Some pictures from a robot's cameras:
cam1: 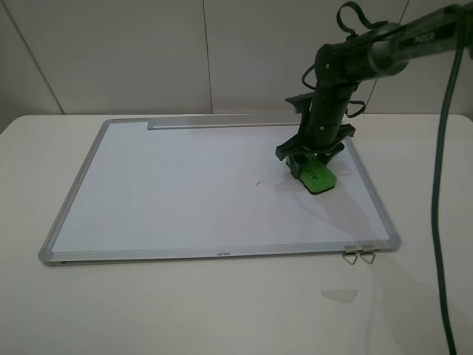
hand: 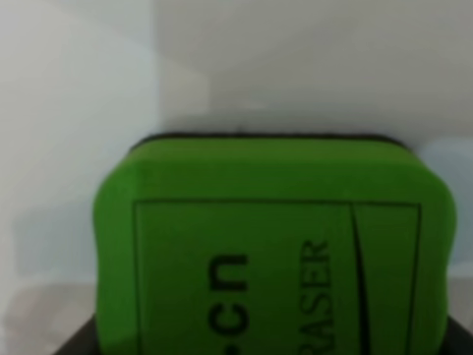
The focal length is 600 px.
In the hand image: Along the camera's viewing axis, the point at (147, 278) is 95 mm out.
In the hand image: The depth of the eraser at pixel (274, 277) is 94 mm.
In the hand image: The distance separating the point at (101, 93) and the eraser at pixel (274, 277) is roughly 48 mm.
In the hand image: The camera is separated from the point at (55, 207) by 121 mm.
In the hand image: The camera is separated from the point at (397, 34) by 108 mm.
